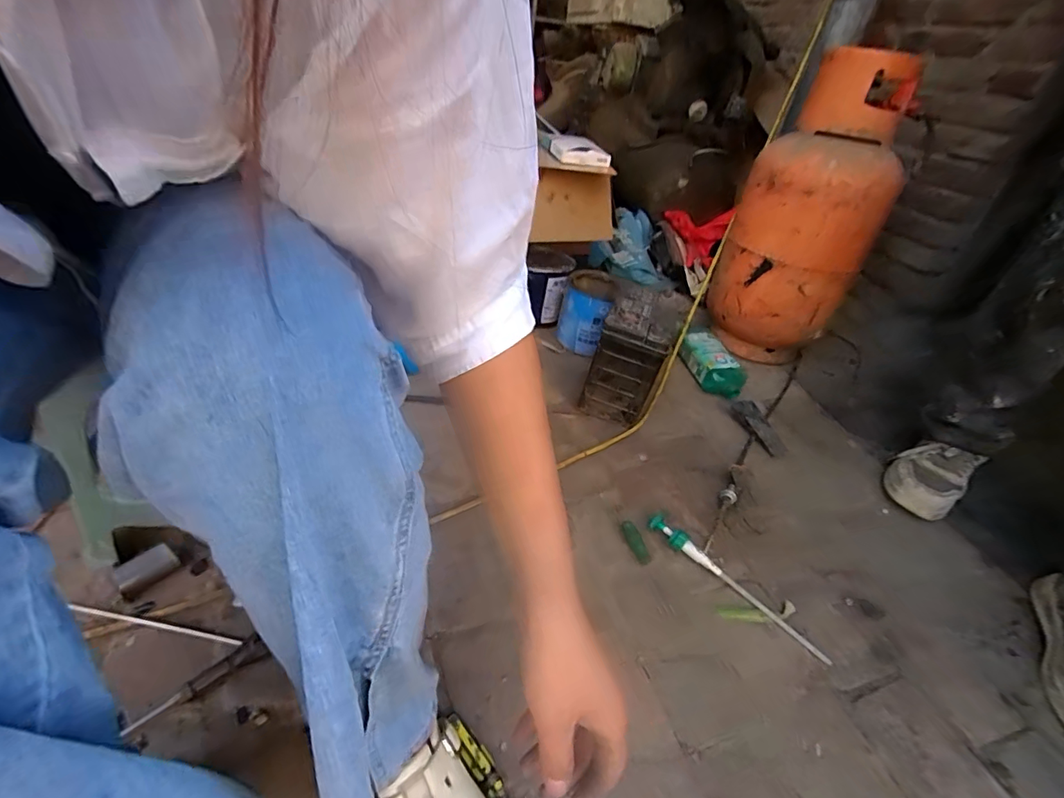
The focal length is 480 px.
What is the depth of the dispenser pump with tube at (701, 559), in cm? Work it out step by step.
Endpoints: (653, 514), (828, 666)
Physical size ≈ 33.7 cm
Size in pixels = √((828 − 653)² + (666 − 514)²) = 232 px
Depth = focal length × physical size / size in pixels = 480 × 33.7 / 232 = 69.7 cm
